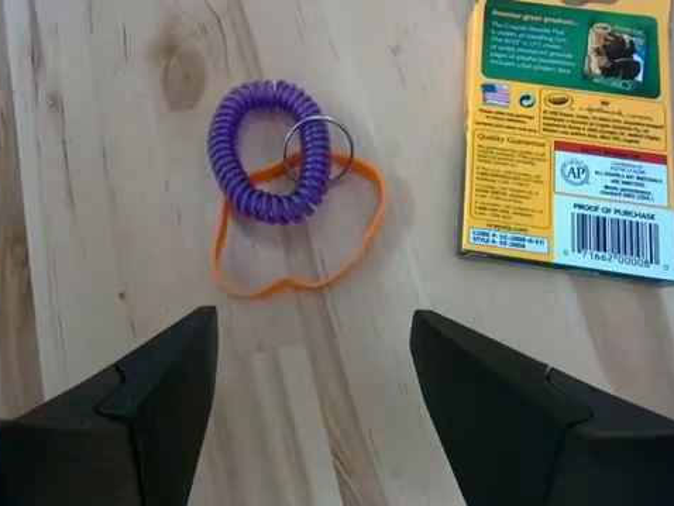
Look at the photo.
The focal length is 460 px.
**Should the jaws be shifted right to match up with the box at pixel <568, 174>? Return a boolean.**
true

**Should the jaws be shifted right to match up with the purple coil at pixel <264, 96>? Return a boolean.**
false

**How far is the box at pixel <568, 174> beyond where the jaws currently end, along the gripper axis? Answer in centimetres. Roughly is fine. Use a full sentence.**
The fingertips would draw even with the box at pixel <568, 174> after a forward move of 6 cm.

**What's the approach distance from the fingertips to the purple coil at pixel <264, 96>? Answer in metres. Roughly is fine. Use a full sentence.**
Along the tool axis, the purple coil at pixel <264, 96> sits beyond the tool tip by 0.08 m.

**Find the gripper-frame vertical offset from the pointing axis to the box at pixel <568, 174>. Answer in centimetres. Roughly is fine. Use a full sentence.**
The up/down move of the end effector in its own frame that lines it up with the box at pixel <568, 174> is 3 cm up.

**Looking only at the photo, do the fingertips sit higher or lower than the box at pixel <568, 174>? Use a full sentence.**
The fingertips are lower in the photo.

